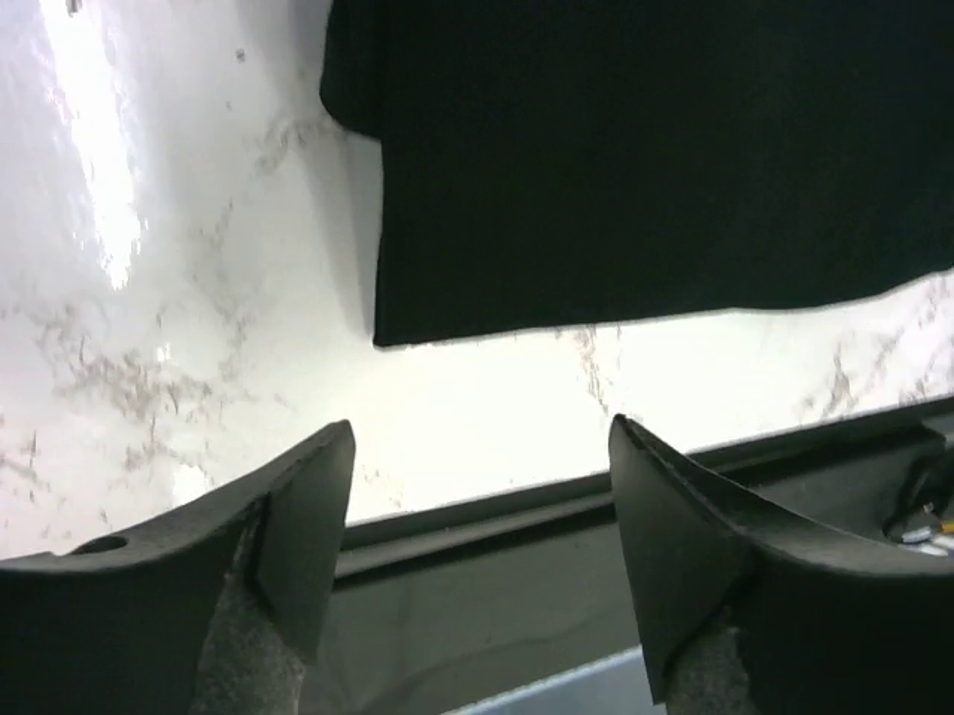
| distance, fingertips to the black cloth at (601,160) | 103 millimetres |
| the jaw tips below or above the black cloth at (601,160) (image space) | below |
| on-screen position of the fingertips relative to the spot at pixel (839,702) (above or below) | above |
